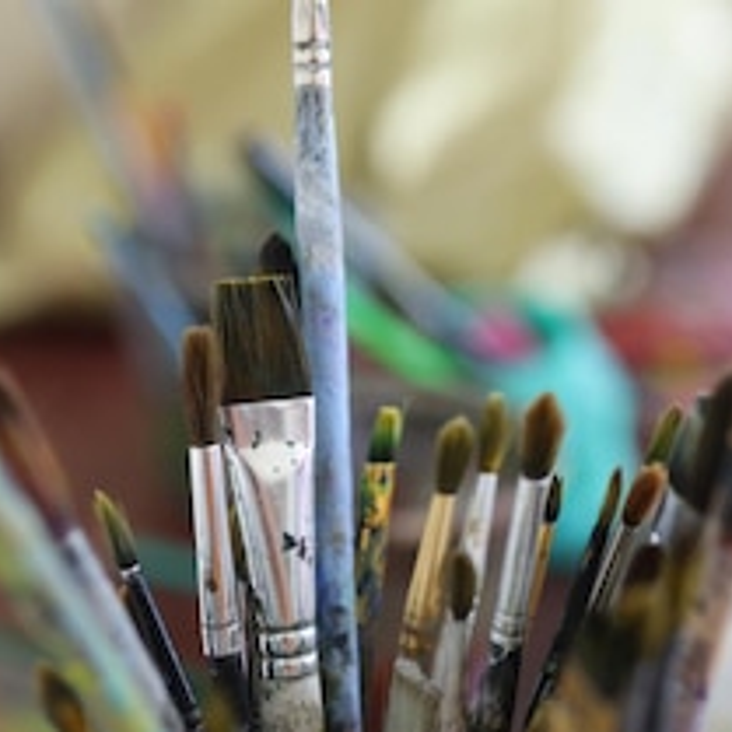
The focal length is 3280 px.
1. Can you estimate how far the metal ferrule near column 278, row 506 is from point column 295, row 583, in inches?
0.6 in
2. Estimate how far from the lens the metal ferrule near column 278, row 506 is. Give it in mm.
527 mm
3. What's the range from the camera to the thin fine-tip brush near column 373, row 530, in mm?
556 mm
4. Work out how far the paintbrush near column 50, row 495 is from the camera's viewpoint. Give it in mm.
533 mm
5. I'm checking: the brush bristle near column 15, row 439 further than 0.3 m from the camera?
yes
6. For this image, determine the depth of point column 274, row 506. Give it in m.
0.527 m
